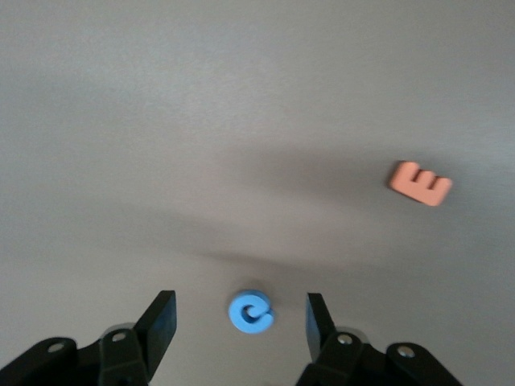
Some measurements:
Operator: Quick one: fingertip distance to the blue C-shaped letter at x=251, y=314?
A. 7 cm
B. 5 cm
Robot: A
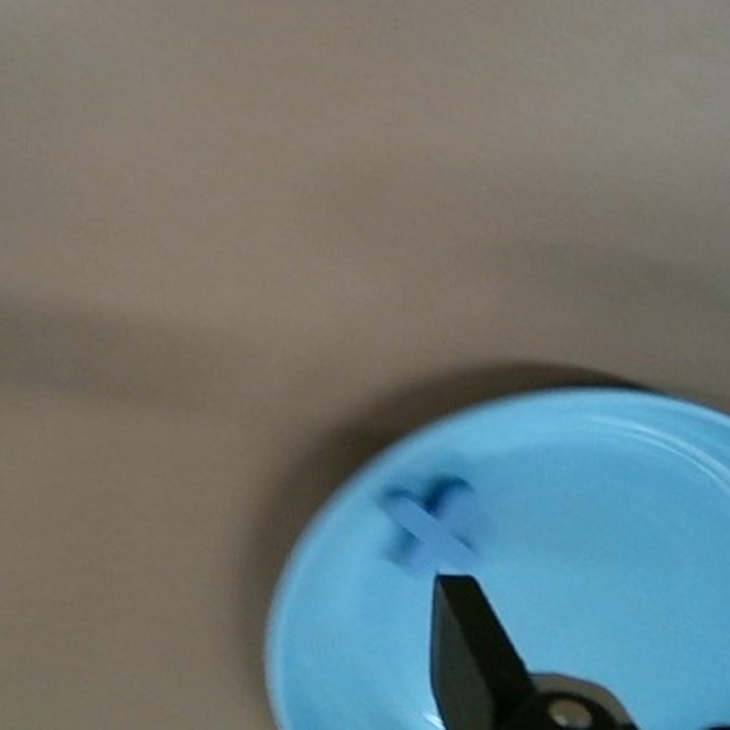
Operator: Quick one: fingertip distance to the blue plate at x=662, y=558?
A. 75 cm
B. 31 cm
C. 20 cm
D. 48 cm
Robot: C
